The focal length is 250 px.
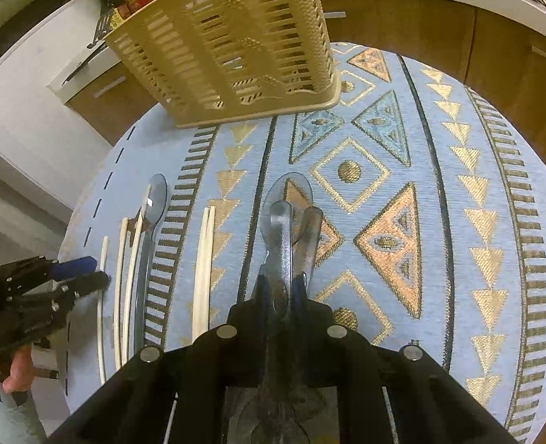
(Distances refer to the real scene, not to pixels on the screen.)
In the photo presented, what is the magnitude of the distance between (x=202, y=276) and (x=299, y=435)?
0.406 ft

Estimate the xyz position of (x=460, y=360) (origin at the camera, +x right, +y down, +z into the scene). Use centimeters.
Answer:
(10.6, 7.9, 9.4)

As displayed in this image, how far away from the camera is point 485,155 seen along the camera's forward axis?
0.132 meters

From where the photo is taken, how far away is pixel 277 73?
171 millimetres

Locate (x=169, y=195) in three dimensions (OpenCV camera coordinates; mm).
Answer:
(-96, -25, 216)

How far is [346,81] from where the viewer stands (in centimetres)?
20.5

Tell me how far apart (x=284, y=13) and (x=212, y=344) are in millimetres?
184

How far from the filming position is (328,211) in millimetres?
159

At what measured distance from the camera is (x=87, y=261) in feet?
0.688

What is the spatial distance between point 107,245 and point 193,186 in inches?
4.84

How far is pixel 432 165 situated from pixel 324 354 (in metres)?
0.148

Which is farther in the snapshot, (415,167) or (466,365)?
(415,167)

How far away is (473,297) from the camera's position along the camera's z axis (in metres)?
0.106

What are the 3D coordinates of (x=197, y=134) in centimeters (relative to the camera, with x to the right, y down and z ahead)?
(-8.0, -9.1, 24.1)

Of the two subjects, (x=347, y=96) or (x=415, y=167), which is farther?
(x=347, y=96)

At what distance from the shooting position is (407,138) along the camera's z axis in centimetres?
16.0

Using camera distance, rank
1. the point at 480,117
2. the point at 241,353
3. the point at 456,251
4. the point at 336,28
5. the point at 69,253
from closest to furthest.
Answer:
1. the point at 241,353
2. the point at 456,251
3. the point at 480,117
4. the point at 69,253
5. the point at 336,28

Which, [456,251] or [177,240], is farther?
[177,240]

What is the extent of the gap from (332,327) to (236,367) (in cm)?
3.5

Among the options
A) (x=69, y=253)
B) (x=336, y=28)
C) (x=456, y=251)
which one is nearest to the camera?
(x=456, y=251)

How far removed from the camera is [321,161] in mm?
176

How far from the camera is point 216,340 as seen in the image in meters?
0.072

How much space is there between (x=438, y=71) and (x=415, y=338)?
248 mm
